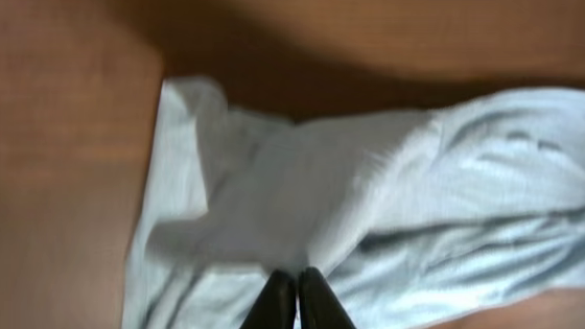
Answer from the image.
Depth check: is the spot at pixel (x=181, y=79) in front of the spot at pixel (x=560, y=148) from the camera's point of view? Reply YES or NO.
YES
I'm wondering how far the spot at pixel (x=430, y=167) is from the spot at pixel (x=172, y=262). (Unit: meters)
0.247
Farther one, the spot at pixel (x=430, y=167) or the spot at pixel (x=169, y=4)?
spot at pixel (x=430, y=167)
